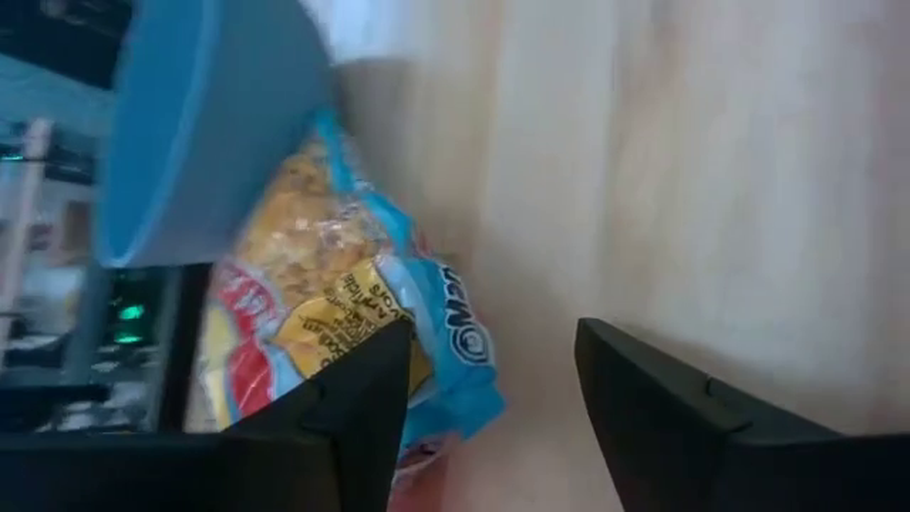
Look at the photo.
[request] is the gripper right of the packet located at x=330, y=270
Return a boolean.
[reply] True
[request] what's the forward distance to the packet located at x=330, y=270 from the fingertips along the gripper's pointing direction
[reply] 12 millimetres
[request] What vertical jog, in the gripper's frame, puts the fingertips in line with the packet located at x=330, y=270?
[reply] 13 millimetres up
